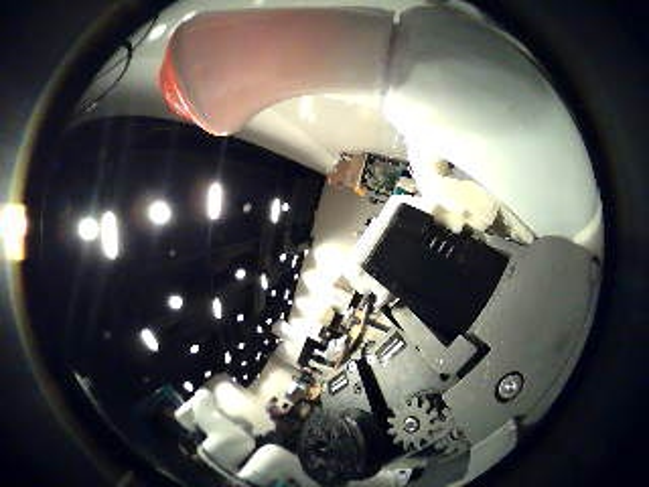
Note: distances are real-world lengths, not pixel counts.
(1) distance from pixel (222,175) to pixel (222,151)? Reply in plain English.
Solution: The segment joining pixel (222,175) and pixel (222,151) has a length of 0.54m.
(2) How far away from the viewer does pixel (222,175) sit? Reply in plain English.
Solution: Relative to the camera, pixel (222,175) sits at a depth of 2.70m.
(3) What's the camera's distance to pixel (262,212)? Reply in plain English.
Solution: From the lens, pixel (262,212) is about 4.09m away.
(4) Tell me the distance between pixel (203,268) and pixel (276,171). Reply in plain English.
Solution: distance from pixel (203,268) to pixel (276,171) is roughly 3.16m
(5) hey which is further back, pixel (325,319) or pixel (347,102)
Reply in plain English.
Solution: Of the pair pixel (325,319) and pixel (347,102), the one farther out is pixel (325,319).
(6) Is it pixel (276,171) or pixel (222,151) that's farther from the camera? Reply in plain English.
Solution: Comparing how far pixel (276,171) and pixel (222,151) are from the camera, the farther is pixel (276,171).
(7) Could you work out the distance between pixel (262,212) and pixel (325,319)? Reply in plain English.
Solution: Measured in 3D, the distance from pixel (262,212) to pixel (325,319) is 4.59m.
